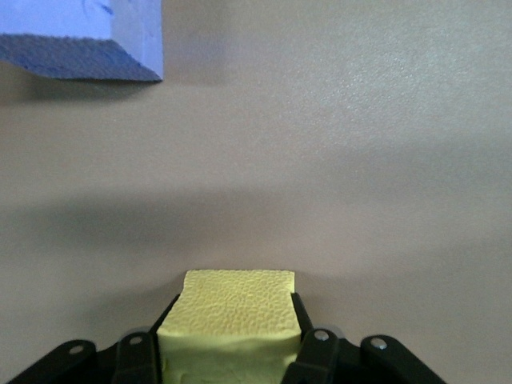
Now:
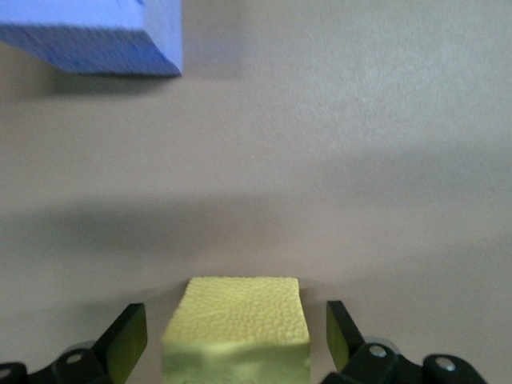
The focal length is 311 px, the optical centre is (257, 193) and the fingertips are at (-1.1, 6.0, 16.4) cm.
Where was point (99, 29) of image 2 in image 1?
[66, 38]
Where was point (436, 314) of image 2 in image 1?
[433, 311]
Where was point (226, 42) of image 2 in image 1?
[207, 46]
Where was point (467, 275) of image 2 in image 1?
[463, 274]
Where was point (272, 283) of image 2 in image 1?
[267, 276]
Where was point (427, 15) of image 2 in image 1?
[413, 20]
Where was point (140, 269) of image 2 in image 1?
[139, 262]
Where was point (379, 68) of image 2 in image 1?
[364, 74]
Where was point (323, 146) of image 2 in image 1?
[307, 153]
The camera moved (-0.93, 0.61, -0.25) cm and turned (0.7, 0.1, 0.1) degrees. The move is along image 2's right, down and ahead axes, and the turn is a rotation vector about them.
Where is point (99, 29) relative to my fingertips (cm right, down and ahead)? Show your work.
In image 1: (66, 38)
Lens distortion: small
Without the rotation = (66, 38) rotated by (-0.7, -0.1, -0.1) degrees = (66, 43)
Shift in x = 66 - 99 = -33 px
Pixels from centre = 66 - 257 = -191 px
Depth = (focal length * move right - pixels from centre * move ahead) / shift = (311 * (-0.93) - (-191) * (-0.25)) / (-33) = (-289.23 - 47.75) / (-33) = -336.98 / (-33) = 10.2 cm
Right of the camera ~ -5.3 cm
Down from the camera ~ -5.5 cm
Offset = (right, down, depth) - fingertips = (-5.3, -5.5, 10.2) - (-1.1, 6.0, 16.4) = (-4.2, -11.5, -6.2) cm
Is that point where the fingertips would close? no
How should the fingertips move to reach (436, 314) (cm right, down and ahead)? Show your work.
In image 1: (433, 311)
Lens distortion: small
Without the rotation = (433, 311) rotated by (-0.7, -0.1, -0.1) degrees = (433, 315)
Shift in x = 433 - 436 = -3 px, too small to triangulate
Estimated depth ~ 17.2 cm
Right of the camera = (x - centre x) * depth / focal length = (436 - 257) * 17.2 / 311 = 9.9 cm
Down from the camera = (y - centre y) * depth / focal length = (314 - 193) * 17.2 / 311 = 6.7 cm
Offset = (right, down, depth) - fingertips = (9.9, 6.7, 17.2) - (-1.1, 6.0, 16.4) = (11.0, 0.7, 0.8) cm
Is that point where the fingertips would close? no
